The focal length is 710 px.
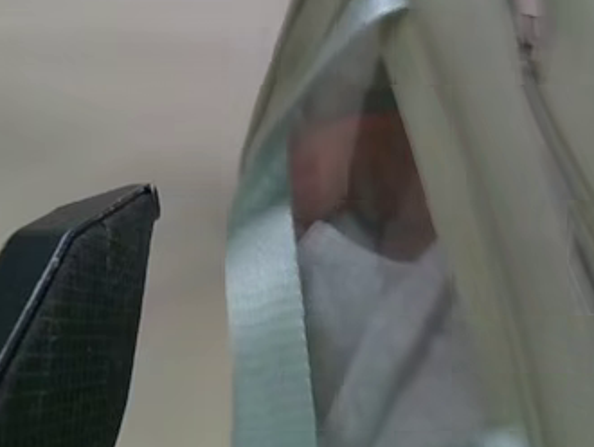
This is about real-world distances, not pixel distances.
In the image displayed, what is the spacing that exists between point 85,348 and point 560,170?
11.0cm

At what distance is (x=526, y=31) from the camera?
0.182 metres

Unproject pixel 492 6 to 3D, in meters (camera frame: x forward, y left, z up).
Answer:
(0.180, -0.051, 0.057)

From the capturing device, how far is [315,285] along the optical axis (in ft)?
0.778

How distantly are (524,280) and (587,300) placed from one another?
0.050 feet

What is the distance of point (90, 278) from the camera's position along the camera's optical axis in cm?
7.9

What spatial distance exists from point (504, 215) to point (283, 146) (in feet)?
0.319

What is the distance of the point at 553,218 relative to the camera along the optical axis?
142mm

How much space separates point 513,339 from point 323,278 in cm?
11.7

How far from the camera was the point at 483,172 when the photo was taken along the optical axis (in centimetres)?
14.6

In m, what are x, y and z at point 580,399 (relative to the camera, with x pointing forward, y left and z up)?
(0.117, -0.047, -0.029)

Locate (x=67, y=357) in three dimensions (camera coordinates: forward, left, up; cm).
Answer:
(7.2, 2.2, -1.3)

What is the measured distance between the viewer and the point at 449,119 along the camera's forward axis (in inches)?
6.18

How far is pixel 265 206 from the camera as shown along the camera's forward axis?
233 mm

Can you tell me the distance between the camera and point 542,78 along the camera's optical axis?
17.1 centimetres

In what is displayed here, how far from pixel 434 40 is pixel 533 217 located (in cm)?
5.1

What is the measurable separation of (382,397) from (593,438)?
107 millimetres

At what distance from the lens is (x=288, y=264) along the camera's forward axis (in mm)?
230
